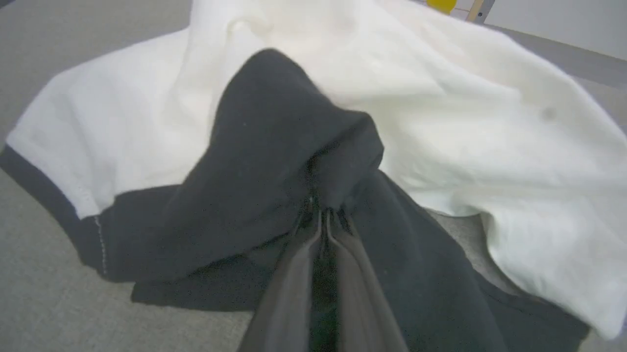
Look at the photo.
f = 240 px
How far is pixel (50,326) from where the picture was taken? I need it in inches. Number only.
4.9

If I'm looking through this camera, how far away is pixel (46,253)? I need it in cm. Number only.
14.2

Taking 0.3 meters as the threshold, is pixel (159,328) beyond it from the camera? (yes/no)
no

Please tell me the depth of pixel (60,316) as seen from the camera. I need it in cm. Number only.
12.6

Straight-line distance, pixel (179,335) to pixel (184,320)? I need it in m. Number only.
0.007

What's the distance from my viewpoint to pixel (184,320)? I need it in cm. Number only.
12.3

